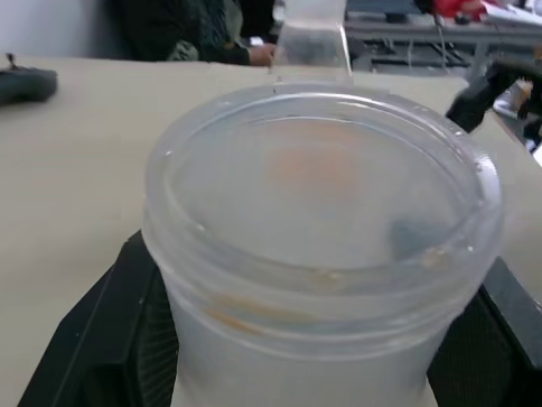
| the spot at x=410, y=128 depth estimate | 8 cm. |
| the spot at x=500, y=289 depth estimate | 7 cm. |
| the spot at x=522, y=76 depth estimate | 28 cm. |
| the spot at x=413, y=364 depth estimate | 7 cm. |
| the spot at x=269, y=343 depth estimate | 6 cm. |
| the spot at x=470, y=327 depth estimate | 7 cm. |
